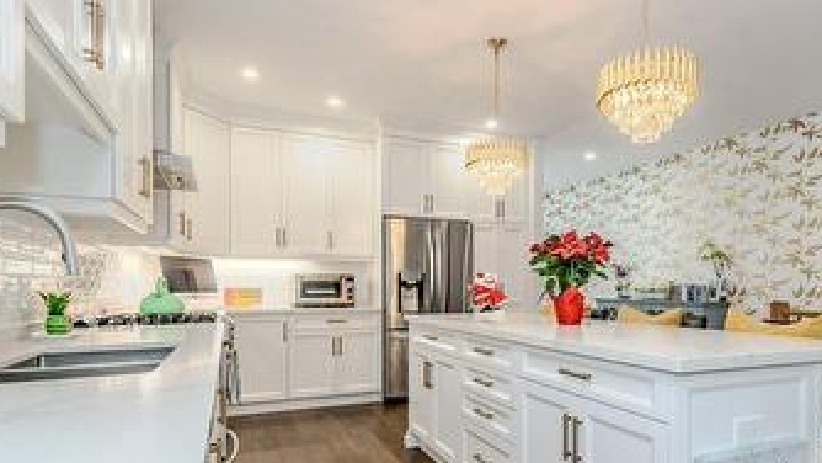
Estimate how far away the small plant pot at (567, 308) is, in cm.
243.9
